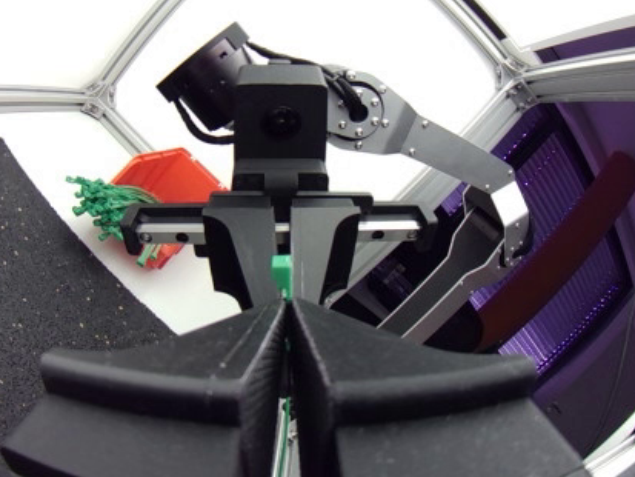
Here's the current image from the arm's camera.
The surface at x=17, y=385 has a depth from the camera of 20.2 cm.
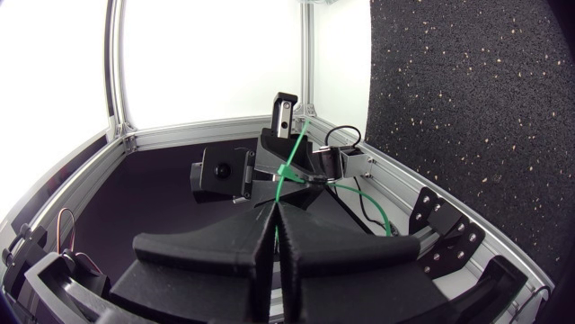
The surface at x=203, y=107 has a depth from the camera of 72.8 cm.
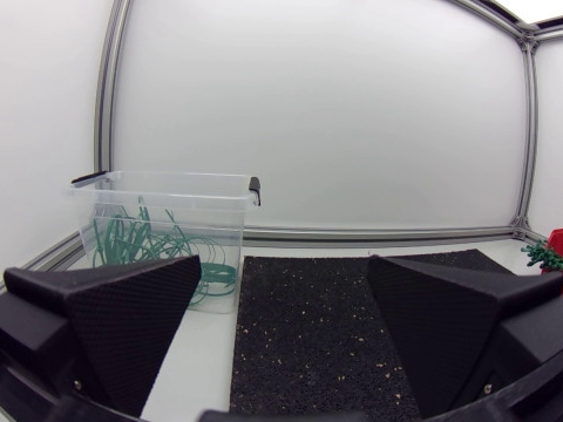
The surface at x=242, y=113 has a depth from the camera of 57.3 cm.
